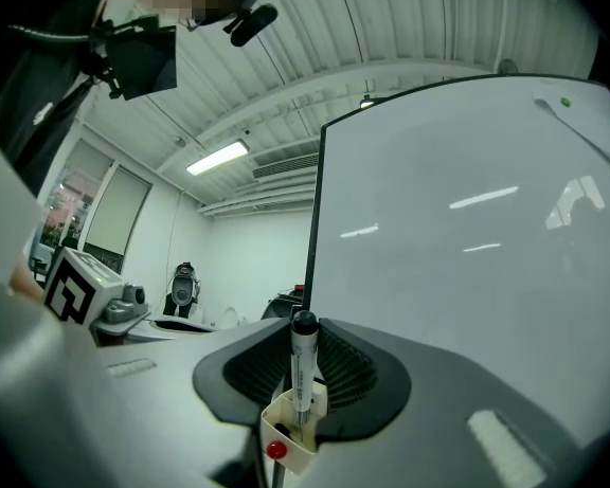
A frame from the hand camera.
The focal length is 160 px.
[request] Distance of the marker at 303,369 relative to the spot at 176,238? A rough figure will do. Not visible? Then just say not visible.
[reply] 4.0 m
